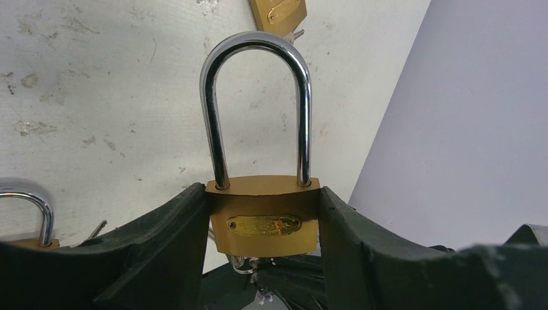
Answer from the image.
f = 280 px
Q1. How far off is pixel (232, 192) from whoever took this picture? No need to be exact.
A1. About 13 cm.

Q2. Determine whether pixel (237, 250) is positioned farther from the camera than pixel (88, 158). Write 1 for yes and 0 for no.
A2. 0

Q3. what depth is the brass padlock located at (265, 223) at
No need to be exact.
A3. About 13 cm.

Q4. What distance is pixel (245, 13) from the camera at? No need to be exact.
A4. About 27 cm.

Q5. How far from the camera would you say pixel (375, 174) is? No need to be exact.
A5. About 73 cm.

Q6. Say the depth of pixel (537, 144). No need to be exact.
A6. About 53 cm.

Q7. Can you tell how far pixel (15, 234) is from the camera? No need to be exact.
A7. About 21 cm.

